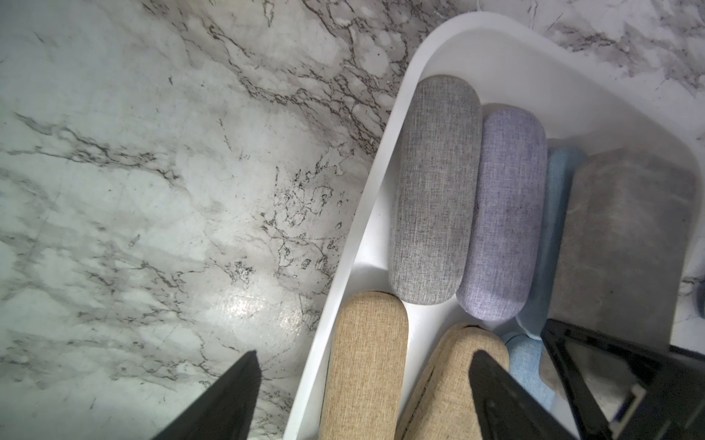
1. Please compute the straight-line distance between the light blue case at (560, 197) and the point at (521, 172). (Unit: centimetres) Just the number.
4.3
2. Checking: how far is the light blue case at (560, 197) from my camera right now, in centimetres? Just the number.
19.3
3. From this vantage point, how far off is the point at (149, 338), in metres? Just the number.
0.190
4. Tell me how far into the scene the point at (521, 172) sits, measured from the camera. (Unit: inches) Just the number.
7.1
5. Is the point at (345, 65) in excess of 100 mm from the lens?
Yes
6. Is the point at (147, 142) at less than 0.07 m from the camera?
No
